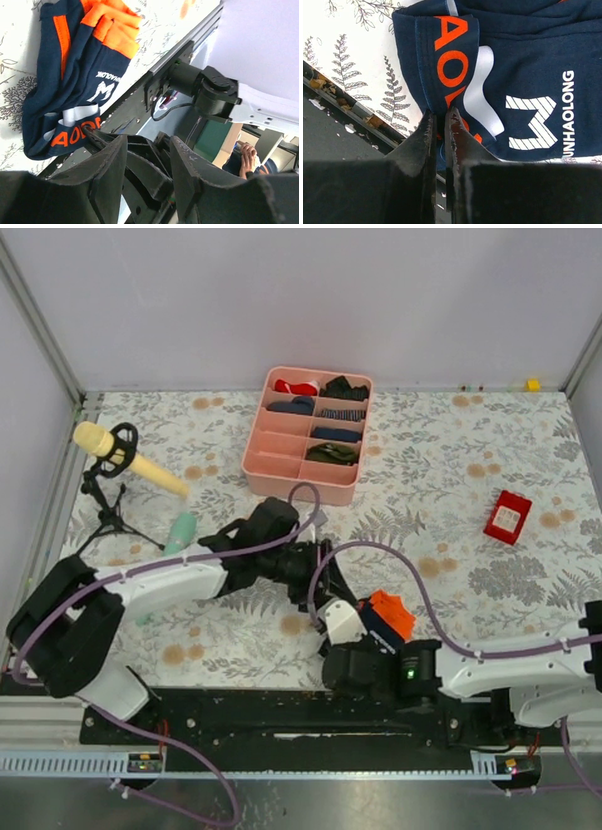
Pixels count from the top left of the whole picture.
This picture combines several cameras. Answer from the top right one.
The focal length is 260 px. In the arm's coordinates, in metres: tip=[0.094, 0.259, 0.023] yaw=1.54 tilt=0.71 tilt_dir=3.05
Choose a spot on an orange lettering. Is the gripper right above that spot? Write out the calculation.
Orange lettering: pixel (463, 69)
Going straight down, the gripper lands at: (440, 105)
Error right in the image ~ 0.010 m
Error up in the image ~ 0.027 m
Image right, in the arm's axes = (cos(yaw), sin(yaw)) = (cos(1.54), sin(1.54)) = (0.031, 1.000)
Image up, in the arm's axes = (-sin(yaw), cos(yaw)) = (-1.000, 0.031)
Move = error right * image right + error up * image up = 0.010 * (0.031, 1.000) + 0.027 * (-1.000, 0.031) = (-0.027, 0.011) m
Goal = tip + move = (0.094, 0.259) + (-0.027, 0.011) = (0.067, 0.270) m
Length of the move = sqrt((-0.027)**2 + 0.011**2) = 0.029 m
Lined up (within 0.02 m)? 0.029 >= 0.02, so no
